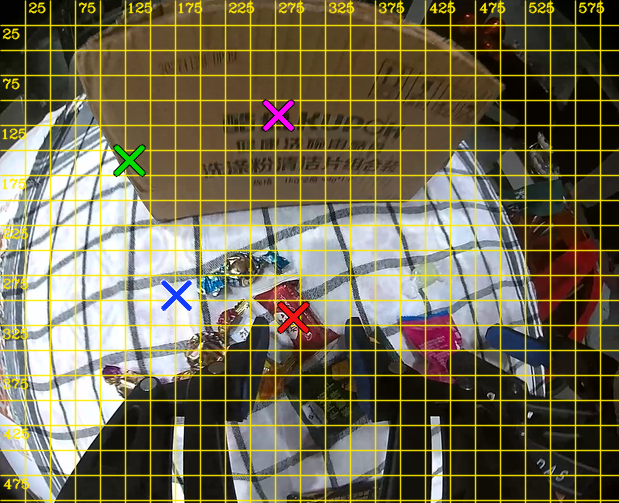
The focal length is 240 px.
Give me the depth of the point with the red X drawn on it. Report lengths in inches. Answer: 5.8 inches
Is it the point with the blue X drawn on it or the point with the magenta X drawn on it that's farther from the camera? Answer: The point with the blue X drawn on it
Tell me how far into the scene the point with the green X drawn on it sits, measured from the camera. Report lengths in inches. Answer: 3.8 inches
